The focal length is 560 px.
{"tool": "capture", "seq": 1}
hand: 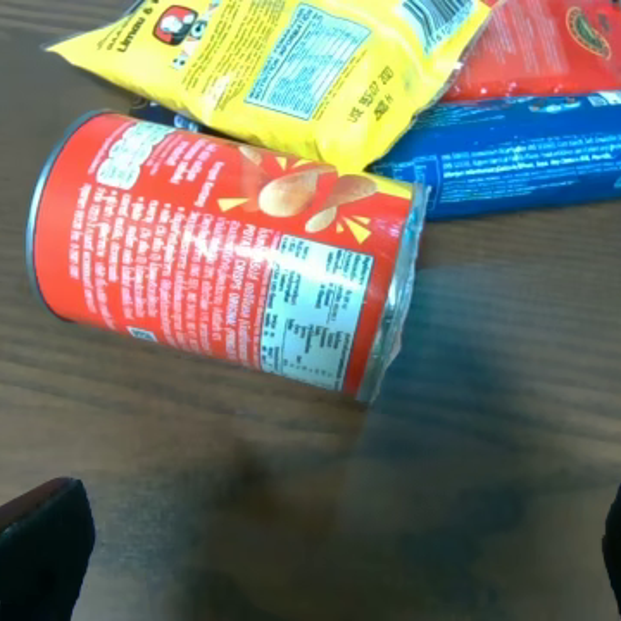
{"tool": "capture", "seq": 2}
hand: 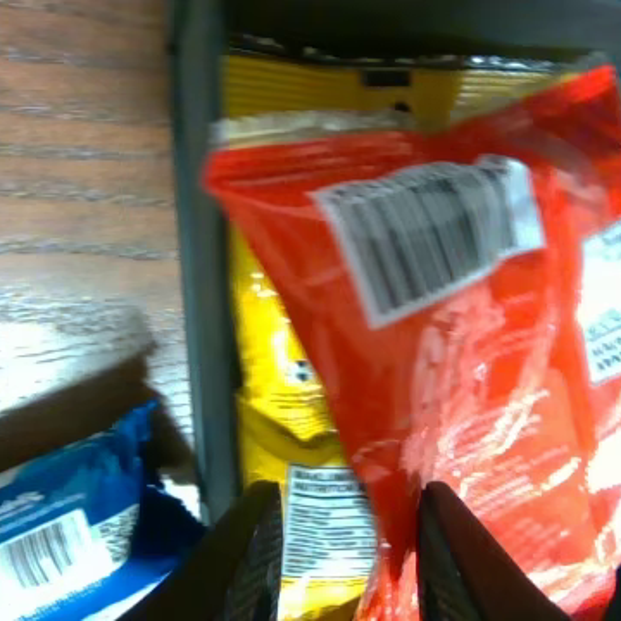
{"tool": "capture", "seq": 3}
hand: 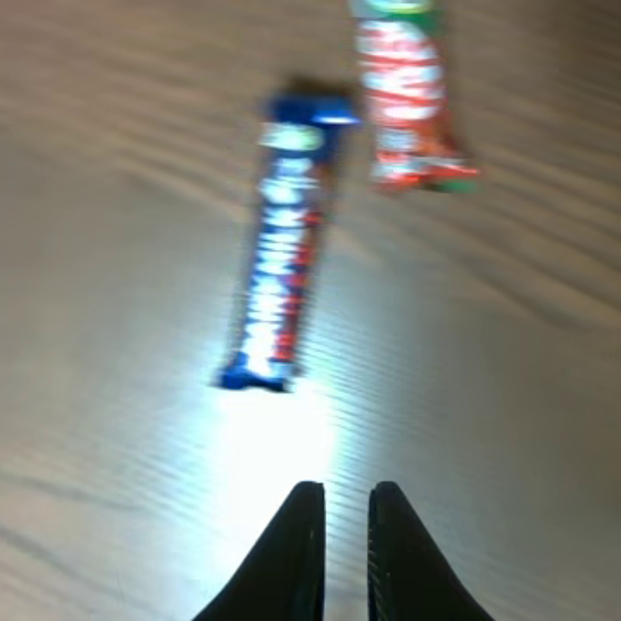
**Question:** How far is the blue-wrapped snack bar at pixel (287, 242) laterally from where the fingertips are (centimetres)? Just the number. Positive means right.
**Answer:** -2.5

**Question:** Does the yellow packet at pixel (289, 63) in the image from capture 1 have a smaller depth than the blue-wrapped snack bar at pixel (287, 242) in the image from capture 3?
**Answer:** yes

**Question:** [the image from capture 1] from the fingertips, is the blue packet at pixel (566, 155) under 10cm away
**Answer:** no

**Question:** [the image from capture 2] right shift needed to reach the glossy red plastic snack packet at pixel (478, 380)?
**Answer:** yes

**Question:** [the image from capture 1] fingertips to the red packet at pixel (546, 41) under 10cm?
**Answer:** no

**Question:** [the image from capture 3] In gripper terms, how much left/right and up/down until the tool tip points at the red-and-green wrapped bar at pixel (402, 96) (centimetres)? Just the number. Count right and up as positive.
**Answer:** [+2.7, +4.9]

